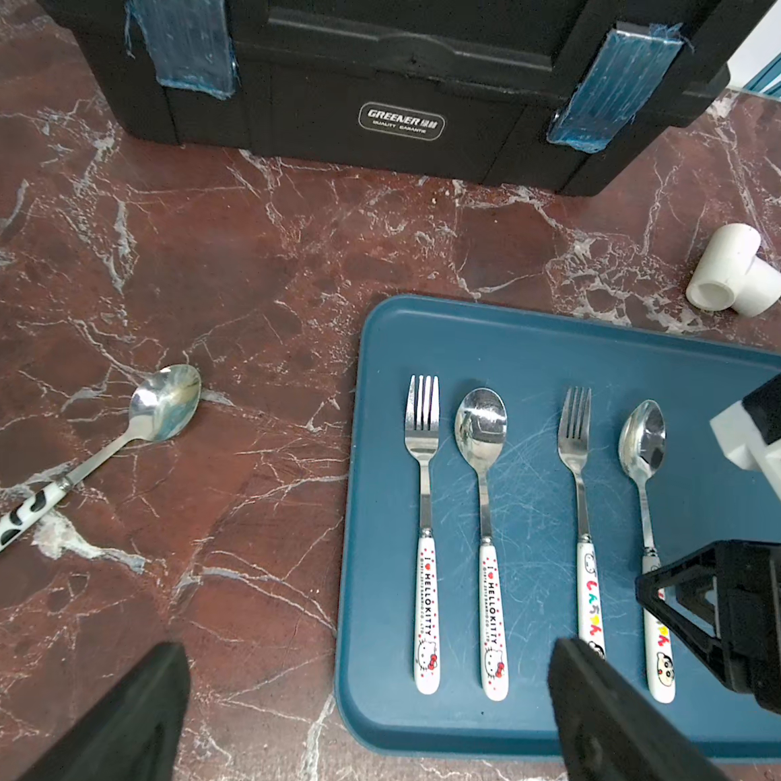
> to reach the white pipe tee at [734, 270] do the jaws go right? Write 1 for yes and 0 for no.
1
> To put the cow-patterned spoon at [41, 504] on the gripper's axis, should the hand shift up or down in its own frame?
Down.
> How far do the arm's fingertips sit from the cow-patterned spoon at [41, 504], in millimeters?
~248 mm.
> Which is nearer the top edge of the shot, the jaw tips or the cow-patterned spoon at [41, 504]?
The cow-patterned spoon at [41, 504].
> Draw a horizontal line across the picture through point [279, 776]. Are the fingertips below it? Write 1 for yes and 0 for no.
0.
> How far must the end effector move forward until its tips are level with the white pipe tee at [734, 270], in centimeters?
~30.0 cm.
